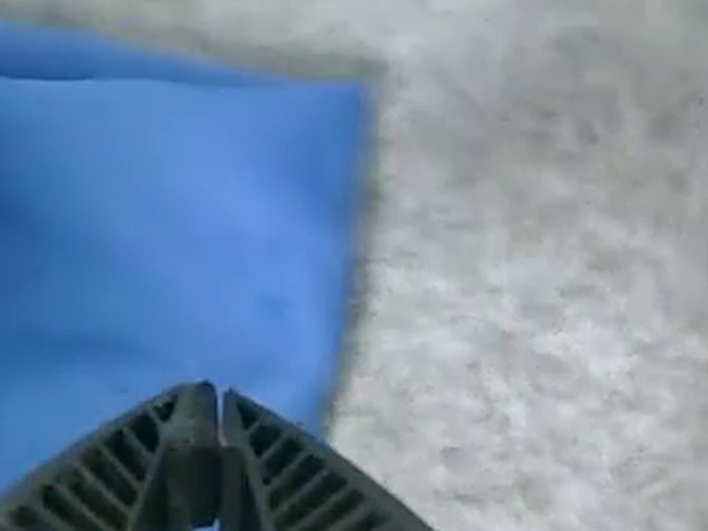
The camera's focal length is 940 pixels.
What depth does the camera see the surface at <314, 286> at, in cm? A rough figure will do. roughly 18 centimeters
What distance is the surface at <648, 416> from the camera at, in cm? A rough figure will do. roughly 19 centimeters
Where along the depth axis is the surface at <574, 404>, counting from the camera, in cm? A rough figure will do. roughly 19 centimeters
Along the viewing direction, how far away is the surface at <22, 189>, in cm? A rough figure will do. roughly 18 centimeters
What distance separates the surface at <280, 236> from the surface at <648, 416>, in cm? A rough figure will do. roughly 8 centimeters
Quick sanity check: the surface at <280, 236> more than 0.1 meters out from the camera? yes
